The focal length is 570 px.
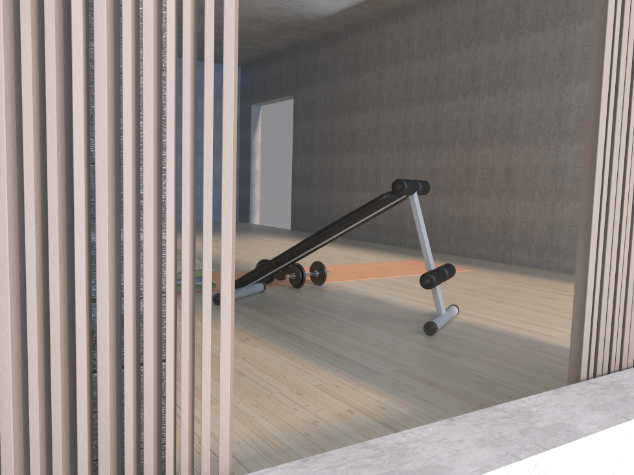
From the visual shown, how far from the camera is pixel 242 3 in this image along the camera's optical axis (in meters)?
6.64

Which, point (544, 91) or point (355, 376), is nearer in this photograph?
point (355, 376)

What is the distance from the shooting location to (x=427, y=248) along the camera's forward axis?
2.95 m

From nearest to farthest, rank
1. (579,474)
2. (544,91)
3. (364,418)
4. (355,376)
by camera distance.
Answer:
(579,474), (364,418), (355,376), (544,91)

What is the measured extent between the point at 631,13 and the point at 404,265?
3933mm

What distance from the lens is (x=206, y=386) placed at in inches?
33.7

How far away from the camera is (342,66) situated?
25.2 ft

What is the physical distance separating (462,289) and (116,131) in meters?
3.55

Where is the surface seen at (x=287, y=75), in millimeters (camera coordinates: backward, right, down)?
(-8884, -451, -2506)

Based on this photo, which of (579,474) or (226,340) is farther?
(579,474)

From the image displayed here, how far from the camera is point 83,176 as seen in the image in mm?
734

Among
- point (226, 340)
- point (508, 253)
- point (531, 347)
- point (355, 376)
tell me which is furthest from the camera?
point (508, 253)

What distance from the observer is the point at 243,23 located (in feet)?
24.5

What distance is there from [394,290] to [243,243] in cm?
311

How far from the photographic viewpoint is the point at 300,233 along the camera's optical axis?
8.22 metres

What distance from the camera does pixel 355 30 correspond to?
7412 millimetres

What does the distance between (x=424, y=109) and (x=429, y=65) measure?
47cm

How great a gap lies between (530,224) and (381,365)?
3519mm

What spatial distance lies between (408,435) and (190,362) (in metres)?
0.44

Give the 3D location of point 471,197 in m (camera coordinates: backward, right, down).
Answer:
(-5.87, 1.57, -0.41)

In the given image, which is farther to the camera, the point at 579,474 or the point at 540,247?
the point at 540,247

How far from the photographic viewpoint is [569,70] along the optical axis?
16.1 feet

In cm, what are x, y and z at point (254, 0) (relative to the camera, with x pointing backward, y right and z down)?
(-651, -70, -268)
